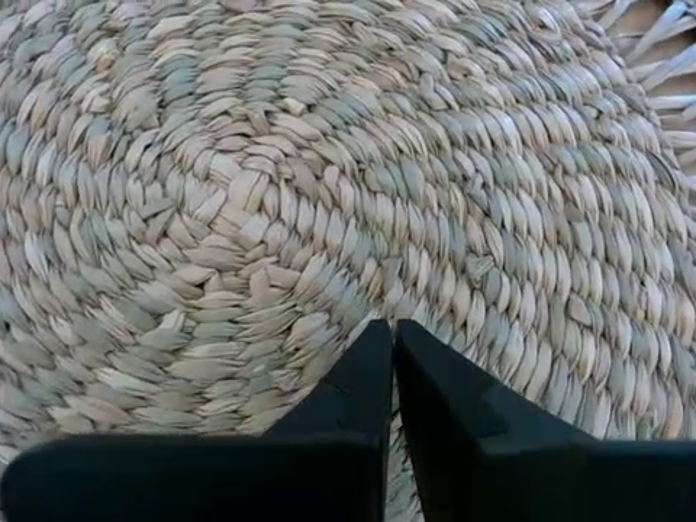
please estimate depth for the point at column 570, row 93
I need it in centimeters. about 13.7cm
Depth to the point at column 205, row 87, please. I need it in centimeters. about 12.0cm
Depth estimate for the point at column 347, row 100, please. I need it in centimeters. about 12.6cm
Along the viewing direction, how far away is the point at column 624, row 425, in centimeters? about 11.6cm
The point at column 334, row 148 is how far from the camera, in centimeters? about 12.0cm
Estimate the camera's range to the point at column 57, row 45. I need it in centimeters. about 11.6cm
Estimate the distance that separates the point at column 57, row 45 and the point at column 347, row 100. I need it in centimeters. about 7.4cm
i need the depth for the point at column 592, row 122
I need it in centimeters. about 13.6cm
